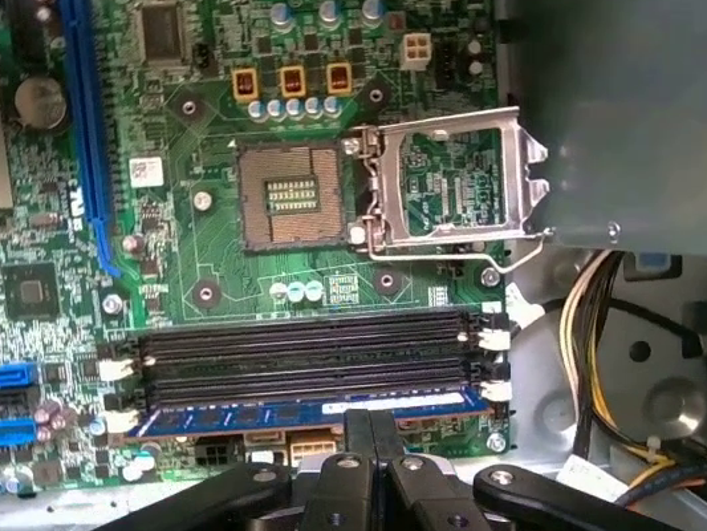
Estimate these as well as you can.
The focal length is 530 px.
the point at 671,78 or the point at 308,386 farther away: The point at 308,386.
spatial distance the point at 81,258 to the point at 699,45: 212 mm.
estimated 3D distance, the point at 293,380 to the ram at 319,414: 21 mm.
real distance the point at 51,268 to the point at 519,57: 209 mm.
the point at 81,258 camera depth: 209 mm.
